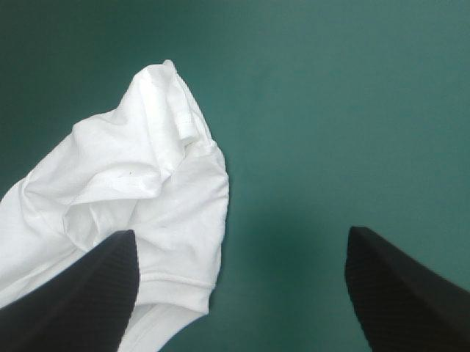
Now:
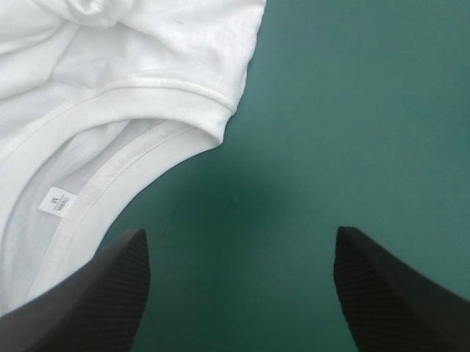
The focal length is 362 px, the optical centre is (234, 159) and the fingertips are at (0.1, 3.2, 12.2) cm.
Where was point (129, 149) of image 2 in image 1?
[139, 326]
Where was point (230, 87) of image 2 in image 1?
[205, 273]
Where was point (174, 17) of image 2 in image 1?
[159, 224]
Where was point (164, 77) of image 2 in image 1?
[155, 272]
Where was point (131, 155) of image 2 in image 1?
[140, 332]
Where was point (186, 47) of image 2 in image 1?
[170, 245]
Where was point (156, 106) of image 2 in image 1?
[153, 294]
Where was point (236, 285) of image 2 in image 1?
out of view
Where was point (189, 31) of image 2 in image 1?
[172, 231]
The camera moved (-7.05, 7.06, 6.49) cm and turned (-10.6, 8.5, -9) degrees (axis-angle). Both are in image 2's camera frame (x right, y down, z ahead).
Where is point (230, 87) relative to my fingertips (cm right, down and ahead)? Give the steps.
Match in image 1: (205, 273)
Lens distortion: small
With the camera's turn undone = (205, 273) rotated by (10.6, -8.5, 9) degrees = (140, 195)
Disparity in y = 195 − 87 = 108 px
Pixels from centre = 195 − 159 = 36 px
Depth = (focal length × move down − pixels from centre × move ahead) ÷ disparity = (362 × 7.06 − 36 × 6.49) ÷ 108 = (2555.72 − 233.64) ÷ 108 = 2322.08 ÷ 108 = 21.5 cm
Right of the camera = (x − centre x) × depth ÷ focal length = (230 − 234) × 21.5 ÷ 362 = -0.2 cm
Down from the camera = (y − centre y) × depth ÷ focal length = (87 − 159) × 21.5 ÷ 362 = -4.3 cm
From the fingertips = (right, down, depth) − fingertips = (-0.2, -4.3, 21.5) − (0.1, 3.2, 12.2) = (-0.3, -7.5, 9.3) cm
Is that point where the fingertips would close? no
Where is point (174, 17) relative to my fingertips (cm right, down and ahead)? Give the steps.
Match in image 1: (159, 224)
Lens distortion: small
With the camera's turn undone = (159, 224) rotated by (10.6, -8.5, 9) degrees = (98, 141)
Disparity in y = 141 − 17 = 124 px
Pixels from centre = 141 − 159 = -18 px
Depth = (focal length × move down − pixels from centre × move ahead) ÷ disparity = (362 × 7.06 − (-18) × 6.49) ÷ 124 = (2555.72 − (-116.82)) ÷ 124 = 2672.54 ÷ 124 = 21.6 cm
Right of the camera = (x − centre x) × depth ÷ focal length = (174 − 234) × 21.6 ÷ 362 = -3.6 cm
Down from the camera = (y − centre y) × depth ÷ focal length = (17 − 159) × 21.6 ÷ 362 = -8.5 cm
From the fingertips = (right, down, depth) − fingertips = (-3.6, -8.5, 21.6) − (0.1, 3.2, 12.2) = (-3.7, -11.7, 9.4) cm
Is that point where the fingertips would close? no
